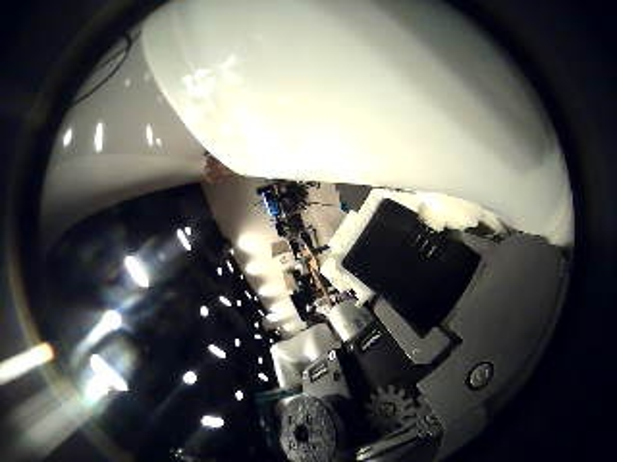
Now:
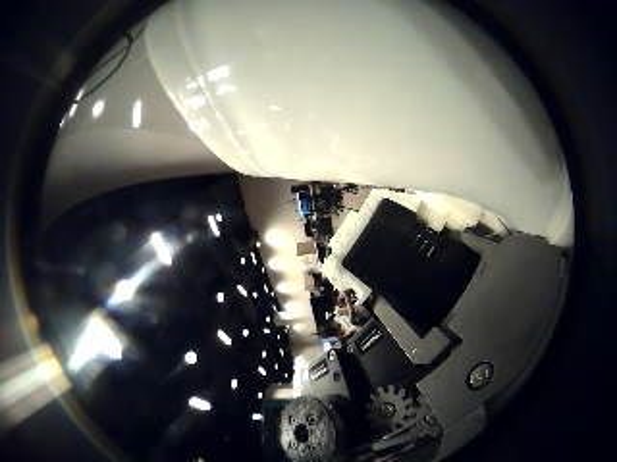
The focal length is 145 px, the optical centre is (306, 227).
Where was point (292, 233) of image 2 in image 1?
[264, 235]
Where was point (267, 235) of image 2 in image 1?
[239, 241]
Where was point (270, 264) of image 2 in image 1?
[248, 269]
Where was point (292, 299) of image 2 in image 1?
[276, 300]
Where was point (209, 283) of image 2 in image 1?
[191, 299]
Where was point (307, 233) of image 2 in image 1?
[279, 233]
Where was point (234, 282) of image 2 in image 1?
[215, 293]
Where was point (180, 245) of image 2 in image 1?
[154, 265]
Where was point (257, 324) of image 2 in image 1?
[246, 331]
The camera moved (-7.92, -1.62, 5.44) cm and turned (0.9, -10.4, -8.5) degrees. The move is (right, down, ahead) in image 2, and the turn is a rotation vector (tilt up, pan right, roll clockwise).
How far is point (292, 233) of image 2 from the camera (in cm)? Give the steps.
In image 1: (264, 235)
Lens distortion: small
With the camera's turn undone = (264, 235) rotated by (-0.9, 10.4, 8.5) degrees = (290, 233)
Parallax in x = 290 - 292 = -2 px, too small to triangulate
Depth: about 611.5 cm
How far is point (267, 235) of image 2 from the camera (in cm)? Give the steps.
In image 1: (239, 241)
Lens distortion: small
With the camera's turn undone = (239, 241) rotated by (-0.9, 10.4, 8.5) degrees = (267, 235)
Parallax in x = 267 - 267 = 0 px, too small to triangulate
Depth: about 623.8 cm
